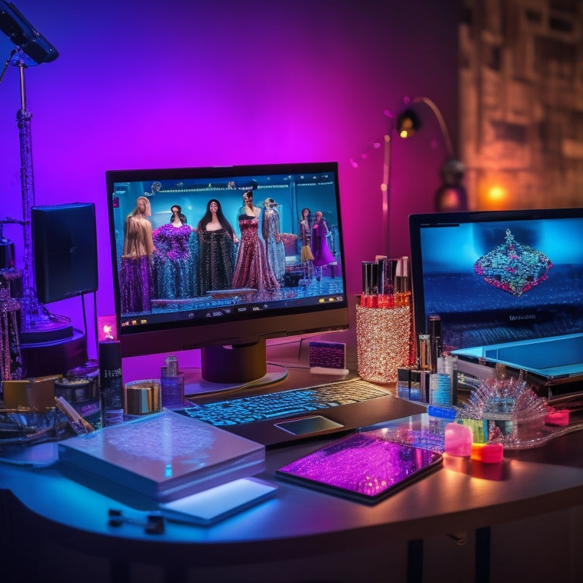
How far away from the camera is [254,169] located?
172 centimetres

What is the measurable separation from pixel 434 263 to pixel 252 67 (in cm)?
71

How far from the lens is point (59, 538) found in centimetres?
102

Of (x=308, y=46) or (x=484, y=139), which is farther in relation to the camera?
(x=484, y=139)

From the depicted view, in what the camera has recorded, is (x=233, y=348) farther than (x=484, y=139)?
No

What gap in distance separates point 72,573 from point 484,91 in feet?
5.83

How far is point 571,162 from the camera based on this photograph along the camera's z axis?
8.75 feet

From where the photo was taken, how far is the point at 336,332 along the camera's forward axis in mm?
2266

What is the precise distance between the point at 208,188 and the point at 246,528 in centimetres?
85

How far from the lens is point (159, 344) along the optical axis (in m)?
1.64

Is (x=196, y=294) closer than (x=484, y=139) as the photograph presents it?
Yes

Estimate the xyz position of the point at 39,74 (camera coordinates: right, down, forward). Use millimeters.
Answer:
(-546, -471, 1741)

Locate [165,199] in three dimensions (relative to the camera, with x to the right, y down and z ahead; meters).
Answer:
(-0.26, -0.19, 1.63)

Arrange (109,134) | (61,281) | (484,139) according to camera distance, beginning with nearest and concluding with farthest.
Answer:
(61,281)
(109,134)
(484,139)

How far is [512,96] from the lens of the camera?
8.29 ft

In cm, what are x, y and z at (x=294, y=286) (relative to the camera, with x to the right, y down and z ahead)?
(1, -1, 178)

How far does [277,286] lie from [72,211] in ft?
1.52

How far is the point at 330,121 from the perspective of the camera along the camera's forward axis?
217cm

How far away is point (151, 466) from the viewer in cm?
111

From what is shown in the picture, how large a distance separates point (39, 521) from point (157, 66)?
117 cm

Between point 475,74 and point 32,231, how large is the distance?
4.94 feet

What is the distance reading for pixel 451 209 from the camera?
7.92 ft

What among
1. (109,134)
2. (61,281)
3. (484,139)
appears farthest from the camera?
(484,139)
